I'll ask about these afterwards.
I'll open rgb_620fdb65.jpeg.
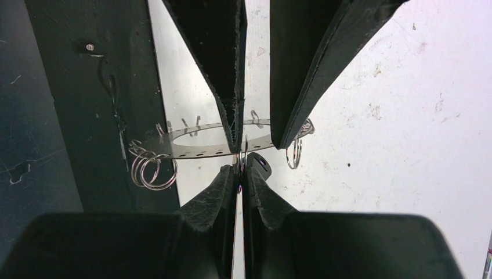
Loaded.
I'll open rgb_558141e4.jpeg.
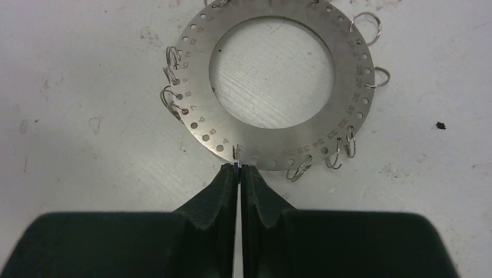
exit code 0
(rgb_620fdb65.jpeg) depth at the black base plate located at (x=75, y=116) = 33 cm.
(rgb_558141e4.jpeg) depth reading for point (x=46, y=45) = 20 cm.
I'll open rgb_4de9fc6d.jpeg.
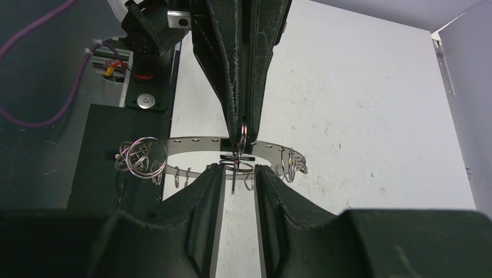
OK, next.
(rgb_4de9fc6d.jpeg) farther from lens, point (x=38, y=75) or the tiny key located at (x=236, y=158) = Point (x=38, y=75).
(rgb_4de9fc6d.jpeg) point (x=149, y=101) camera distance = 44 cm.
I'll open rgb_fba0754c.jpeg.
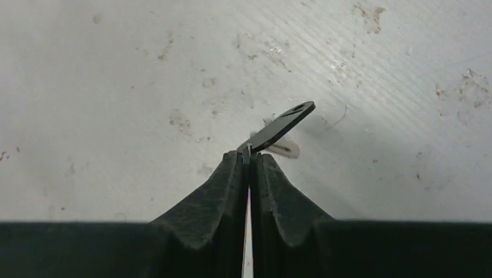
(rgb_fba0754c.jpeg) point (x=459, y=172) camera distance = 20 cm.
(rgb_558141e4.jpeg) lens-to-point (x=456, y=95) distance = 18 cm.
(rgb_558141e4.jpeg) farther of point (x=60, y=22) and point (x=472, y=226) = Point (x=60, y=22).
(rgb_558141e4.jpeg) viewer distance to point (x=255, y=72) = 19 cm.
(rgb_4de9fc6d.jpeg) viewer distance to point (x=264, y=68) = 12 cm.
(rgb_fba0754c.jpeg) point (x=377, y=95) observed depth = 21 cm.
